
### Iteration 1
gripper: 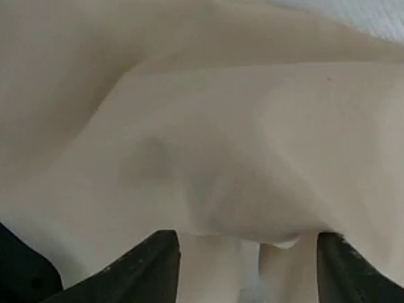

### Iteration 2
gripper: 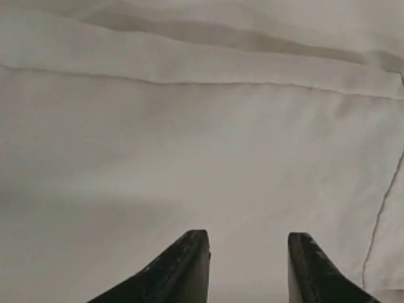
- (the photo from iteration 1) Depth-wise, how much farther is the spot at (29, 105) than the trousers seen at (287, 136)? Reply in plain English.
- 4.2 centimetres farther.

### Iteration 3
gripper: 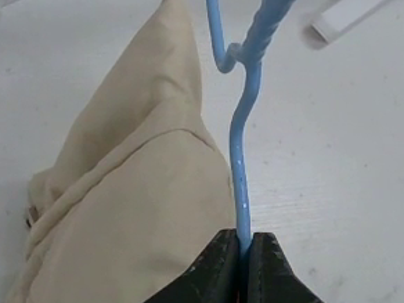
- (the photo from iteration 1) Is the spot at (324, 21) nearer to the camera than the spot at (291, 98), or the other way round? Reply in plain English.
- the spot at (291, 98)
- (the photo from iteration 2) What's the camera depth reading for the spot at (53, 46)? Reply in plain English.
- I'd say 18.6 centimetres.
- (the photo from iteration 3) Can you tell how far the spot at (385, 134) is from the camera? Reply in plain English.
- The depth is 59.0 centimetres.
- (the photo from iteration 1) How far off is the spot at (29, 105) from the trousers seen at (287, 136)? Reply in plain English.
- Around 11.4 centimetres, point to point.
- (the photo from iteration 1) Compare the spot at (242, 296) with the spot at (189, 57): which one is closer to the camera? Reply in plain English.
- The spot at (189, 57) is the nearer one.
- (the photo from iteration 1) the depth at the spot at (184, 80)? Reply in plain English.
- The camera is 21.5 centimetres from the spot at (184, 80).
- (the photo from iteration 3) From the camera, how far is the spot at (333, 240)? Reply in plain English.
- About 53.4 centimetres from the camera.
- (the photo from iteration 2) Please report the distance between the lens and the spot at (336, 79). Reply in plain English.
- Around 22.4 centimetres.
